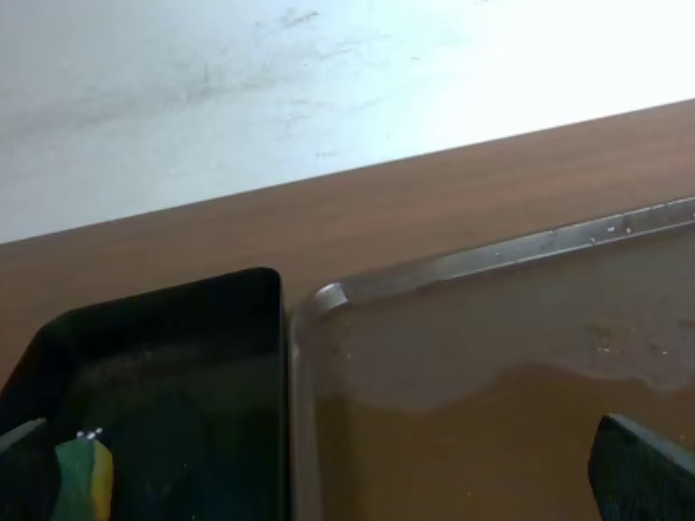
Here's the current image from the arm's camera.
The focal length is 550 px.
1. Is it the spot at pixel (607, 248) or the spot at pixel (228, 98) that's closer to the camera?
Going with the spot at pixel (607, 248).
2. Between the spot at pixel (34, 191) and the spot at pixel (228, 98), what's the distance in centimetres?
27.0 cm
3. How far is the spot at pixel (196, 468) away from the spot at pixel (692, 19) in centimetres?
61.4 cm
